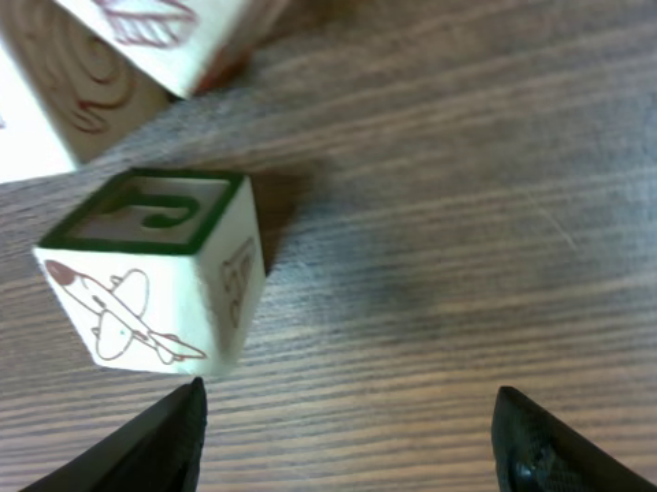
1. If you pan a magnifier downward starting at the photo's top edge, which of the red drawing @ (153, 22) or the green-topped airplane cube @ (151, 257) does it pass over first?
the red drawing
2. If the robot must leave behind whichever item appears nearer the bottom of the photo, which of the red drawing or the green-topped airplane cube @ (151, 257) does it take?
the red drawing
